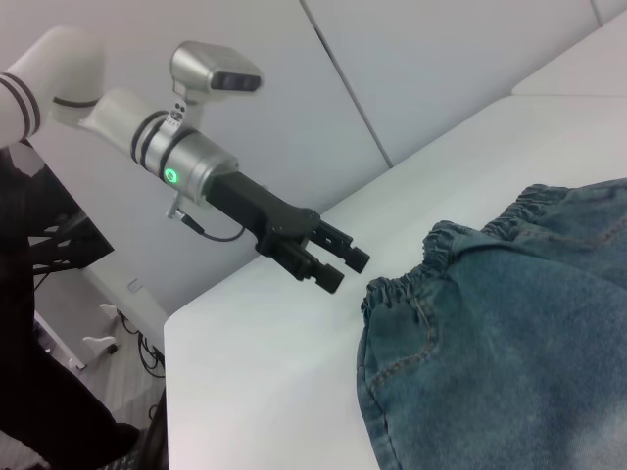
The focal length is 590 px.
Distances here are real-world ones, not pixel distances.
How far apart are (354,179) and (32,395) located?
116.5 cm

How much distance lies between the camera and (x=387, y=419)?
1.303ft

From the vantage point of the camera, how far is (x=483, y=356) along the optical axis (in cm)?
39.5

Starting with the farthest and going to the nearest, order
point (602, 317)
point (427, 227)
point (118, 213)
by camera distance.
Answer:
point (118, 213), point (427, 227), point (602, 317)

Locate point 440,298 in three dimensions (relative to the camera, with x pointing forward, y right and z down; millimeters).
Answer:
(473, 96, 49)

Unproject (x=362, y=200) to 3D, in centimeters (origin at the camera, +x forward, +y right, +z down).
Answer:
(82.6, 6.0, -5.0)

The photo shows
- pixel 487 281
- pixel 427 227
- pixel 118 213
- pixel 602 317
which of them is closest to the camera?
pixel 602 317

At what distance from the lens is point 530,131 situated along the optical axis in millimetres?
716

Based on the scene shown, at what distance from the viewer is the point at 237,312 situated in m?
0.724

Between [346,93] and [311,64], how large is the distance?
65 millimetres

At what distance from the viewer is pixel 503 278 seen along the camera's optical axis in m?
0.432

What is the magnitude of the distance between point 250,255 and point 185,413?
0.324 metres

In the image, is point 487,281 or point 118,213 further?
point 118,213

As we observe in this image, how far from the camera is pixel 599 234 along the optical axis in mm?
455

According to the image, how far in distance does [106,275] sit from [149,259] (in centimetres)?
114.8

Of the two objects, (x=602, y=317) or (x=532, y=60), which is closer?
(x=602, y=317)

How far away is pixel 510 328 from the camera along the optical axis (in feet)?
1.304

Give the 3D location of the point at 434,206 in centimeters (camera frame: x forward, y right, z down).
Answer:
(68.1, 13.2, -3.5)

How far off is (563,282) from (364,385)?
155 millimetres

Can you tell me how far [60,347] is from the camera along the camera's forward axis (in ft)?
10.659

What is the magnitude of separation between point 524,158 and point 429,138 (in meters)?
0.241

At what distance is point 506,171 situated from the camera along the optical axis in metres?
0.656

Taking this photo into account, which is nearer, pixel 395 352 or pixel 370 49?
pixel 395 352
